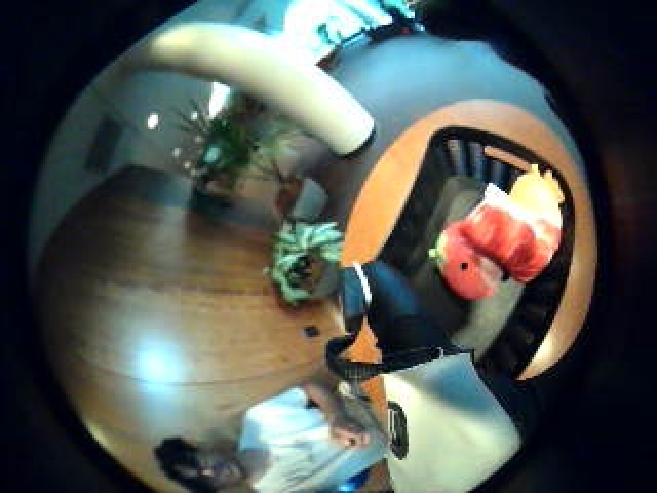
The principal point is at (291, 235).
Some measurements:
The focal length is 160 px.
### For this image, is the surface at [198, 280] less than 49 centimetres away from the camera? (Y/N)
N

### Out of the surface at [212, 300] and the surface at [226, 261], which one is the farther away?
surface at [226, 261]

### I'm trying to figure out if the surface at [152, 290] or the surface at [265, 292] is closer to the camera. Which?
surface at [152, 290]

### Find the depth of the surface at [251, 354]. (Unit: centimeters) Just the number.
71.7

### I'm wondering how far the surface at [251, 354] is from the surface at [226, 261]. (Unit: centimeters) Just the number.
85.1

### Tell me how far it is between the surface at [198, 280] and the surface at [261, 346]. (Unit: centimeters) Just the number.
63.2

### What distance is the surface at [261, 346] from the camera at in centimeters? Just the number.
79.2

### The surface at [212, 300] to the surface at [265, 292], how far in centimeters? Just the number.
44.2

